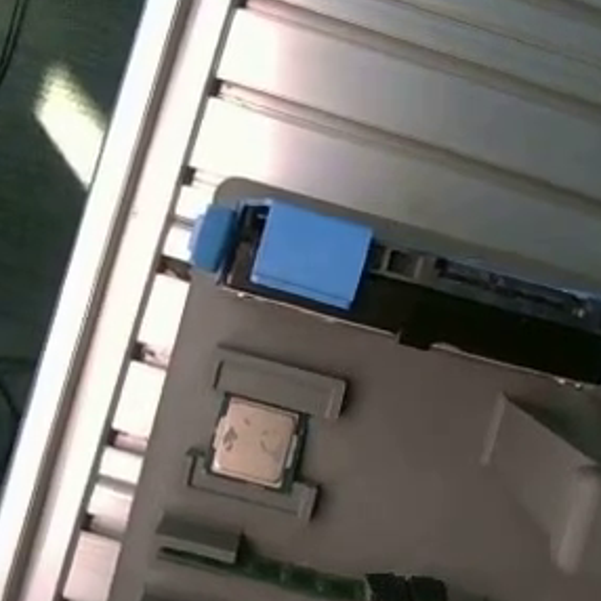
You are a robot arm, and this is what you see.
**Question:** To pick up the processor chip @ (253, 436), how wide is it across (millimeters)? Number only.
**Answer:** 35

**Question:** What's the range from the camera to the processor chip @ (253, 436) (millimeters)? Number only.
**Answer:** 351

